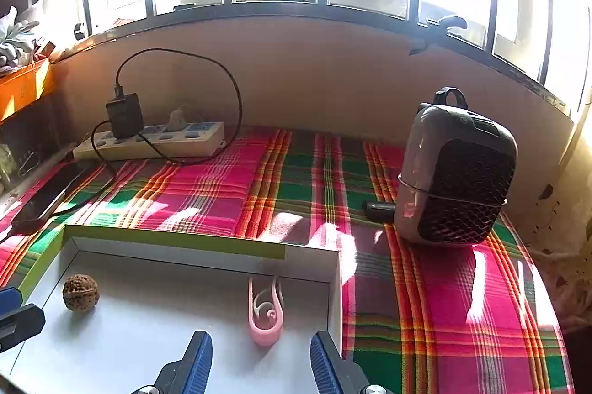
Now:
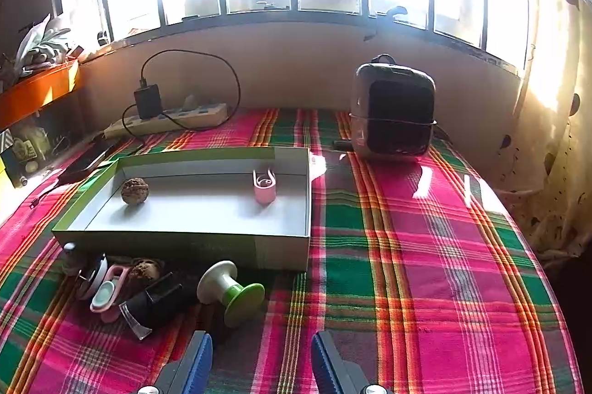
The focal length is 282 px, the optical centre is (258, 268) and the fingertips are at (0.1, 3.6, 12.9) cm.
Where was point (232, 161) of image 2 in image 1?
[220, 255]
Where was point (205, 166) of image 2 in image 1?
[182, 256]
